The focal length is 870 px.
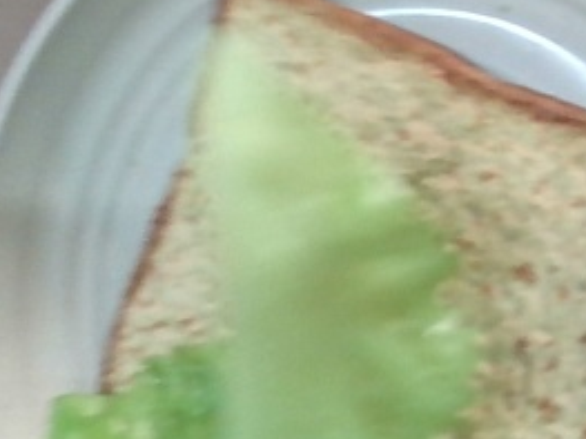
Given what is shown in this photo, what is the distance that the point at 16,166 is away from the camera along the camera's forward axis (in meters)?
0.222

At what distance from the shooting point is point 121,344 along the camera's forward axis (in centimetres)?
20.6

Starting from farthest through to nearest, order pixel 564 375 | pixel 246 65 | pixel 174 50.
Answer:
pixel 174 50, pixel 246 65, pixel 564 375

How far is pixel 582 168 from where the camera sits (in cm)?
15.4

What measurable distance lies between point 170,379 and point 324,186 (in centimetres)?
5.8

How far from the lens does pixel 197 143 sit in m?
0.192

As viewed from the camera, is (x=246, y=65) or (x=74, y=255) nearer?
(x=246, y=65)

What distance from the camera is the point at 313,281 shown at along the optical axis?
16.3 cm

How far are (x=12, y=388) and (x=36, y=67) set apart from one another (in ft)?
0.257

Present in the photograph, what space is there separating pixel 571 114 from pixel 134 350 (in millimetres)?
110

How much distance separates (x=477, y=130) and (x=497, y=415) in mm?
55

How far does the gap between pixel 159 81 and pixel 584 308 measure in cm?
11.4

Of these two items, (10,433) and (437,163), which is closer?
(437,163)

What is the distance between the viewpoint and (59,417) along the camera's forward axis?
0.201 metres

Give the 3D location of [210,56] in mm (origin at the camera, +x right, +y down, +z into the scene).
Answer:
(-17, -35, 191)

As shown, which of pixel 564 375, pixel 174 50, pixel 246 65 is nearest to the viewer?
pixel 564 375

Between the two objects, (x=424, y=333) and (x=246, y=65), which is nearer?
(x=424, y=333)

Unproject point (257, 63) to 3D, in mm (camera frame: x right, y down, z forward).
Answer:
(-7, -33, 184)

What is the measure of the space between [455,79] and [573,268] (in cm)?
4.3

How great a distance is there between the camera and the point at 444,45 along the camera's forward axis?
17.9 centimetres

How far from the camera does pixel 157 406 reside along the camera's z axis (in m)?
0.193

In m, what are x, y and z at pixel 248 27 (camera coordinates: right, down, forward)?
(-0.009, -0.041, 0.187)

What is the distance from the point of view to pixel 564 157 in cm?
15.5
